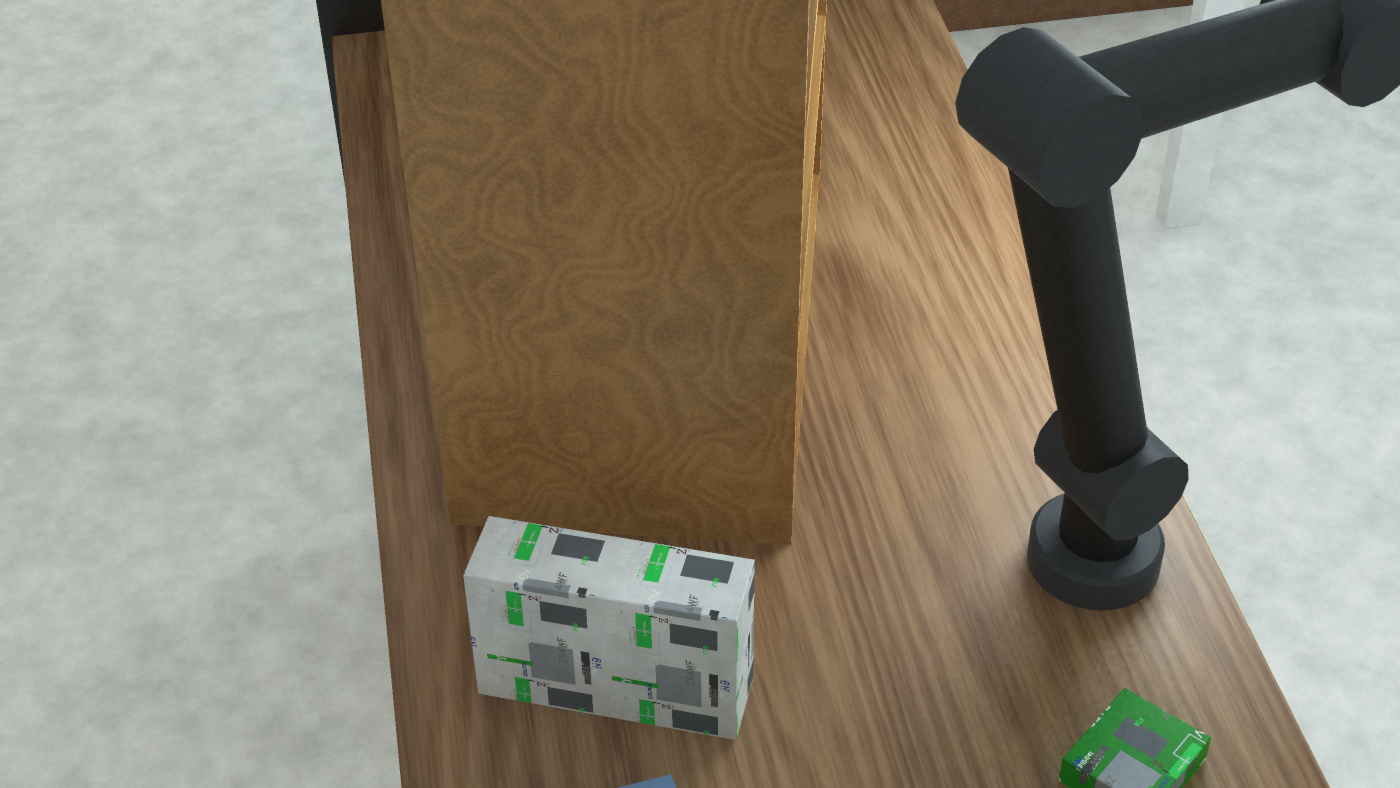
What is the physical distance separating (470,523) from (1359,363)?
169.0 cm

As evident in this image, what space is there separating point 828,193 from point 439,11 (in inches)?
28.04

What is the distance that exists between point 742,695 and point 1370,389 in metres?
1.666

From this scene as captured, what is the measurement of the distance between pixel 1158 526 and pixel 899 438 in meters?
0.236

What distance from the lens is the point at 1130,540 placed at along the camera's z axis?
1552 mm

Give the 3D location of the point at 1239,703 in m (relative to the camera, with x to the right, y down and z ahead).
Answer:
(0.397, 0.228, 1.501)

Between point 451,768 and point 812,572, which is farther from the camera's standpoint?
point 812,572

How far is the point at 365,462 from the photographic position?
2765 mm

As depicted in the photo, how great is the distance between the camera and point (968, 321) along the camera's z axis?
1.821 m

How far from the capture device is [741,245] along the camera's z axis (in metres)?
1.422

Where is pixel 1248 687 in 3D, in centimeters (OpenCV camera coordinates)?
(40.7, 21.8, 151.2)

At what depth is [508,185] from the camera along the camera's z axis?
1.404 metres

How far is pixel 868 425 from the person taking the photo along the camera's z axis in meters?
1.723

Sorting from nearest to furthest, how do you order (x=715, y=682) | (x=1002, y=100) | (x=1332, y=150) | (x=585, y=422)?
(x=1002, y=100), (x=715, y=682), (x=585, y=422), (x=1332, y=150)

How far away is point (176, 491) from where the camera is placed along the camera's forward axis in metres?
2.727

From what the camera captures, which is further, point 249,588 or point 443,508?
point 249,588

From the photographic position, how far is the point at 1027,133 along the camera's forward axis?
1.213m
